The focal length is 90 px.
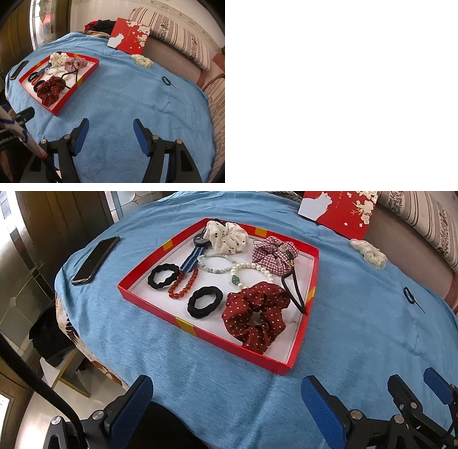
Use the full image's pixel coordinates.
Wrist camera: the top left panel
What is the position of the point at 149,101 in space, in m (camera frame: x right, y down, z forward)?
(0.128, 0.016, 0.272)

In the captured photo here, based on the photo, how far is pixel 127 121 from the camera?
21.5cm

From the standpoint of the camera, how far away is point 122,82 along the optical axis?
306 mm

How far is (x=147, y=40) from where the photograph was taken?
475mm

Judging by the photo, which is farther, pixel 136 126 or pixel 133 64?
pixel 133 64

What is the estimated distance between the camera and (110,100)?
0.249m

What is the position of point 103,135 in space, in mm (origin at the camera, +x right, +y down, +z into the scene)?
(-17, 87, 183)

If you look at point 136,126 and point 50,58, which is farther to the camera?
point 50,58

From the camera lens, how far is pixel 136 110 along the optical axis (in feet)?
0.797

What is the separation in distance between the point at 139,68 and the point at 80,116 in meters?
0.339

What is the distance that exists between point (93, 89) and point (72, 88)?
6.9cm

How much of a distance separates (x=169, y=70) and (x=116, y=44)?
1.393 feet

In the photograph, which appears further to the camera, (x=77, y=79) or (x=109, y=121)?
(x=77, y=79)

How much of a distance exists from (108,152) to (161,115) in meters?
0.201

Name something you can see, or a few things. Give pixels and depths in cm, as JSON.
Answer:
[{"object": "blue cloth", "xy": [119, 98], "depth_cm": 25.9}, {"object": "cream scrunchie", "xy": [142, 60], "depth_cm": 40.6}, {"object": "red box lid", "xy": [129, 36], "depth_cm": 43.8}]

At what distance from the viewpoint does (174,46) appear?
39.3 cm

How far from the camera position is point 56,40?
21.05 inches

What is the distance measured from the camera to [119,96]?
0.266 meters
